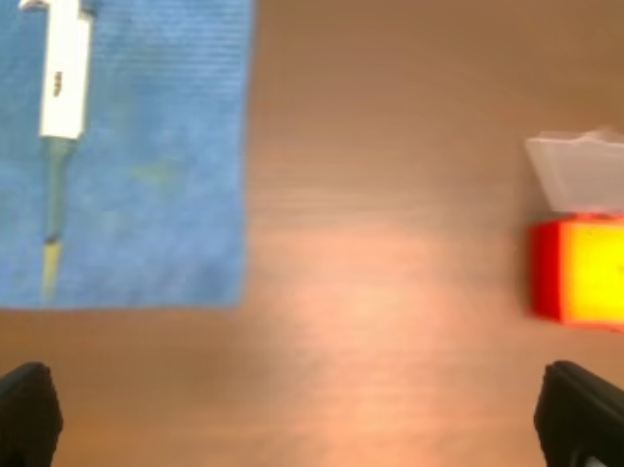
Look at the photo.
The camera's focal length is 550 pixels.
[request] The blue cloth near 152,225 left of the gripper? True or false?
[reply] true
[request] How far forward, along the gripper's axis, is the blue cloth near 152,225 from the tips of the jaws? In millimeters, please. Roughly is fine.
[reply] 322 mm
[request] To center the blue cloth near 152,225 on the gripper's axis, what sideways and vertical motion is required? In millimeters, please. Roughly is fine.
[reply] left by 130 mm, down by 157 mm
